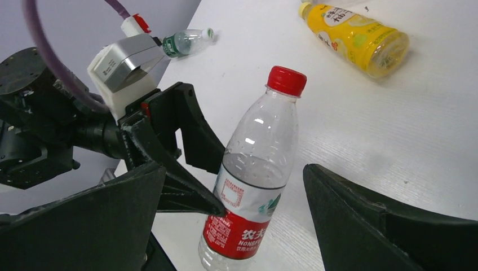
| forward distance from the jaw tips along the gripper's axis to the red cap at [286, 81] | 8 centimeters |
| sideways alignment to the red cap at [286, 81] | 4 centimeters right |
